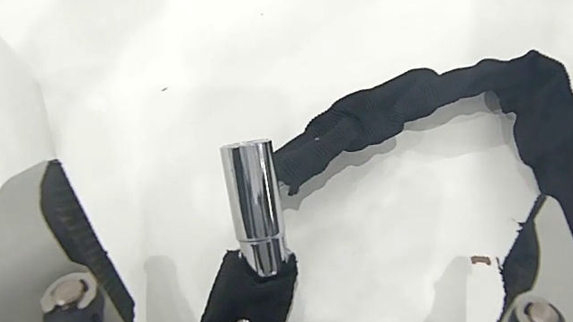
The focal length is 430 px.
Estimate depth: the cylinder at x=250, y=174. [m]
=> 0.151 m.
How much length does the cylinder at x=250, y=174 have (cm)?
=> 4.9 cm.
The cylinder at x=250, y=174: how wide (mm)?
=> 17 mm.
